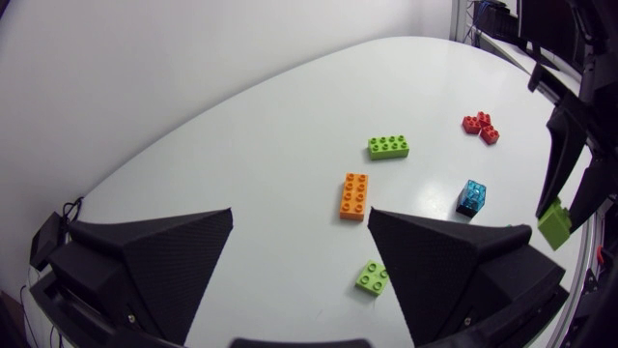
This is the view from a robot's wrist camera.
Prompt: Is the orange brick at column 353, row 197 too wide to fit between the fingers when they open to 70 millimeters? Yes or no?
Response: No.

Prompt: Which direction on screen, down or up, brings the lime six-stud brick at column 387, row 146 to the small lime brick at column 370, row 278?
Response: Down.

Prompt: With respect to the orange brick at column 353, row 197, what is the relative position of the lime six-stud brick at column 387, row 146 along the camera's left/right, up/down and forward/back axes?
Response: Right: 66 millimeters, up: 69 millimeters and forward: 45 millimeters.

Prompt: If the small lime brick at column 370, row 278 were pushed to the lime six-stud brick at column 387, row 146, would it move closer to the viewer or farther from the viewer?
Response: Farther.

